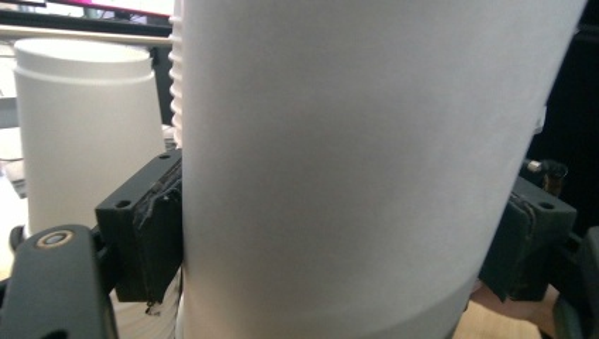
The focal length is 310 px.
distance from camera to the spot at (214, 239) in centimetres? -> 6.5
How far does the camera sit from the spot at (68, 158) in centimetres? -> 15.7
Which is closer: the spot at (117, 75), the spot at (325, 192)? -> spot at (325, 192)
